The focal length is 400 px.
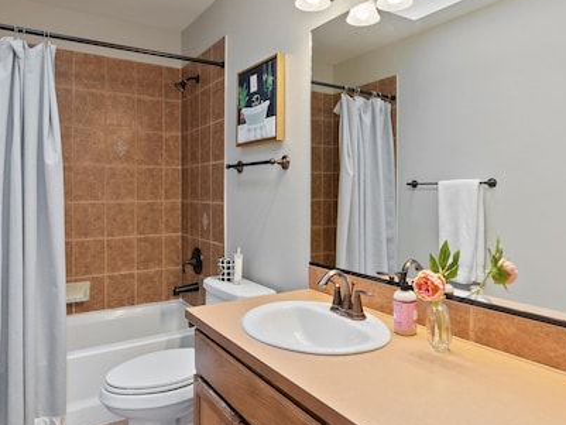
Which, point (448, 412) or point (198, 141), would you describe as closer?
point (448, 412)

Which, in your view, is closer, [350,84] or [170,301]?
[350,84]

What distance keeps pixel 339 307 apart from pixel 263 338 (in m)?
0.35

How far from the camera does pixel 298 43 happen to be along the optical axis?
1.78 metres

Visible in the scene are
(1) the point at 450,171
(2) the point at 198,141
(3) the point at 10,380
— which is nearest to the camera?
(1) the point at 450,171

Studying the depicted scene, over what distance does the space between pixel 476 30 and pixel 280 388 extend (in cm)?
112

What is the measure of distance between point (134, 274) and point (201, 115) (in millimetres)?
1241

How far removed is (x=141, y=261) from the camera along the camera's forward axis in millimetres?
2915

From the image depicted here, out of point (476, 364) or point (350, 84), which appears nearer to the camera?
point (476, 364)

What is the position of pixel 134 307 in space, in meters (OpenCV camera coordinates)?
(-1.06, 0.66, 2.85)

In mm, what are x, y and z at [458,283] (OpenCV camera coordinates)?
(510, 203, 1206)

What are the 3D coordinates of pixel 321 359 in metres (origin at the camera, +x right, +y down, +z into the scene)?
(0.09, 0.37, 1.03)

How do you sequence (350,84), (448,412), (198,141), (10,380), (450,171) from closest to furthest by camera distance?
(448,412) → (450,171) → (350,84) → (10,380) → (198,141)

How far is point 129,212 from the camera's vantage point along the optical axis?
286 centimetres

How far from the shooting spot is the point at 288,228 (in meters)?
1.90

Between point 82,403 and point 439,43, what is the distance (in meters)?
2.43

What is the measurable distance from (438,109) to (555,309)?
2.12ft

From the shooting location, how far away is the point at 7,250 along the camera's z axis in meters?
1.99

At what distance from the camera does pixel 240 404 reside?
114cm

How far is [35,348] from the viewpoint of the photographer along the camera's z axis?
2.03 m

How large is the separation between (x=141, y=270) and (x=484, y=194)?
243 cm

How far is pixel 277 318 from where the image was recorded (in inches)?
56.4

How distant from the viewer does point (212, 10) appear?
99.9 inches
